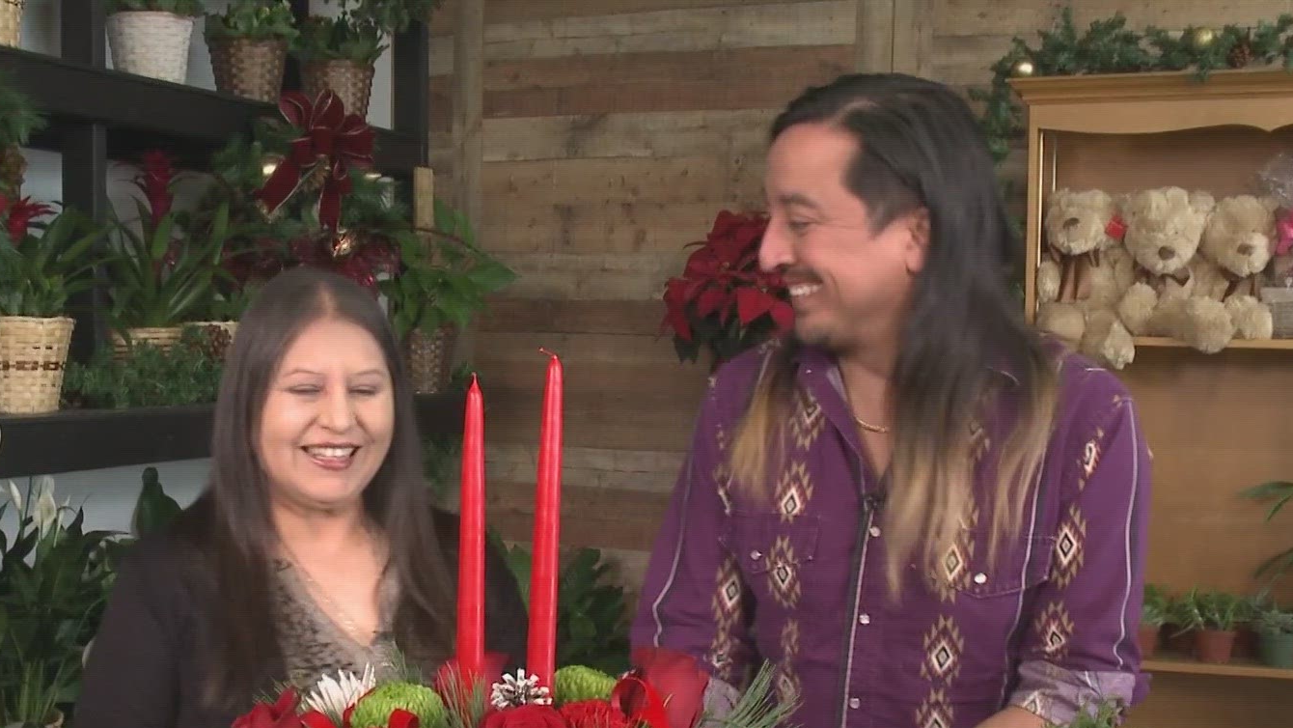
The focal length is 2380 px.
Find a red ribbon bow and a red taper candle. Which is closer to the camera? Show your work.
Red ribbon bow: pixel (319, 149), depth ≈ 369.1 cm
Red taper candle: pixel (547, 531), depth ≈ 165.2 cm
Comparison: 165.2 < 369.1
Answer: red taper candle
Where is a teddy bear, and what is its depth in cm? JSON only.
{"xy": [1085, 275], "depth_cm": 399.4}
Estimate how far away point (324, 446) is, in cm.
235.8
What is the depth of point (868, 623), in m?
2.575
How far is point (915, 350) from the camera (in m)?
2.550
